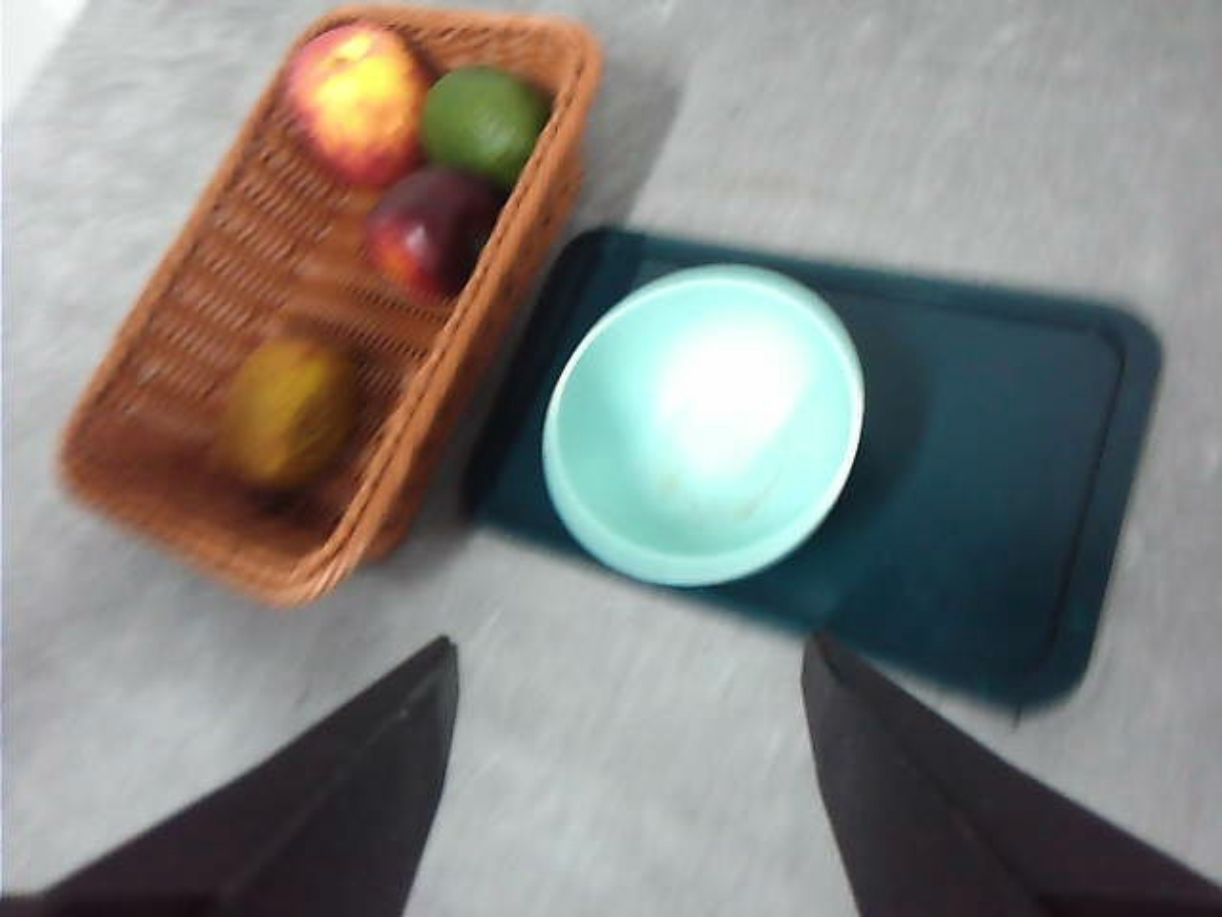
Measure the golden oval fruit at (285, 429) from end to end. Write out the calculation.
True span ≈ 7.2 cm
Edge pixels: (276, 488), (300, 337)
Span in the image = √((300 - 276)² + (488 - 337)²) = 153 px
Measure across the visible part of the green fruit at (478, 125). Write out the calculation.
True span ≈ 5.2 cm
Edge pixels: (458, 166), (506, 71)
Span in the image = √((506 - 458)² + (166 - 71)²) = 106 px
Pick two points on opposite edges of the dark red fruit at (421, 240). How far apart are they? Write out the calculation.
True span ≈ 5.8 cm
Edge pixels: (401, 283), (454, 171)
Span in the image = √((454 - 401)² + (283 - 171)²) = 124 px
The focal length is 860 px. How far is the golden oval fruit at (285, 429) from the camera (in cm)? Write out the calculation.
Depth = focal length × true span / span in the image = 860 × 7.2 / 153 = 40.5 cm
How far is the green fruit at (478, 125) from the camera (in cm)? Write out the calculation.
Depth = focal length × true span / span in the image = 860 × 5.2 / 106 = 42.2 cm
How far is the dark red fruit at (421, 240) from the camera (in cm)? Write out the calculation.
Depth = focal length × true span / span in the image = 860 × 5.8 / 124 = 40.2 cm
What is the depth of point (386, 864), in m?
0.097
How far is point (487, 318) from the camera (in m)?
0.398
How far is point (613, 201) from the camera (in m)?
0.448
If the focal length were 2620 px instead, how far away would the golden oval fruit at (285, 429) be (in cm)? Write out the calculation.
Depth = focal length × true span / span in the image = 2620 × 7.2 / 153 = 123.3 cm
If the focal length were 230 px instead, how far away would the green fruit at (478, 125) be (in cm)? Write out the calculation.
Depth = focal length × true span / span in the image = 230 × 5.2 / 106 = 11.3 cm
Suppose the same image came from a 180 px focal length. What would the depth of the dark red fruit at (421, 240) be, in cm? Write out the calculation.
Depth = focal length × true span / span in the image = 180 × 5.8 / 124 = 8.4 cm
